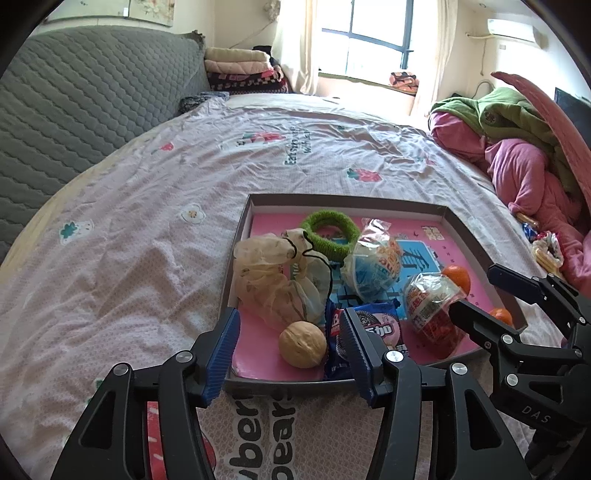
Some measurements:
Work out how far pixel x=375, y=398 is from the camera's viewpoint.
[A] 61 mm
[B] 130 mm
[A]
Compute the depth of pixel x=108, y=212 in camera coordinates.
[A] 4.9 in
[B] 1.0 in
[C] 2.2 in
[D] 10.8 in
[D]
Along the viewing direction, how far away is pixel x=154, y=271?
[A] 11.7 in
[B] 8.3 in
[B]
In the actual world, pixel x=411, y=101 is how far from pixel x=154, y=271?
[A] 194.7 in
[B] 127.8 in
[B]
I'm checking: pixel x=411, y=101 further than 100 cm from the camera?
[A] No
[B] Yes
[B]
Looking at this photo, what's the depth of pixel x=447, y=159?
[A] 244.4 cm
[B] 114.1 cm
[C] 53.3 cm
[C]
